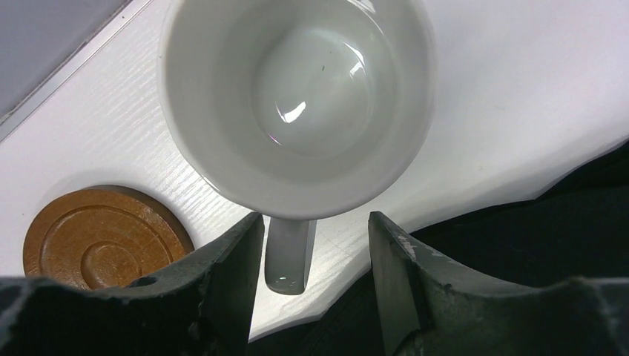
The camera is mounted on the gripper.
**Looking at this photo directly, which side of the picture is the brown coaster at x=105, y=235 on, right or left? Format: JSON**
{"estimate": "left"}

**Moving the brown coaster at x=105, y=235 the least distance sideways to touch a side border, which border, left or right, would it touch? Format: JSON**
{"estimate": "left"}

